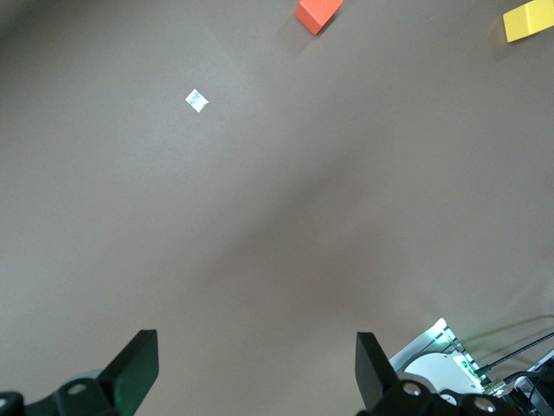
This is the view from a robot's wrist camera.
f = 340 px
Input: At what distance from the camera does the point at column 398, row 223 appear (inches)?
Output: 25.4in
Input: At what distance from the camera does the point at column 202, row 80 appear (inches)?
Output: 21.4in
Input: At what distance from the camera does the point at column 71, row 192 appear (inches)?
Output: 21.6in
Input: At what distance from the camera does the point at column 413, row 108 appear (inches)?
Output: 23.7in
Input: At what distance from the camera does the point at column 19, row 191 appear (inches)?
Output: 21.2in
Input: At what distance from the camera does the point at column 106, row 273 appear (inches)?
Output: 23.0in
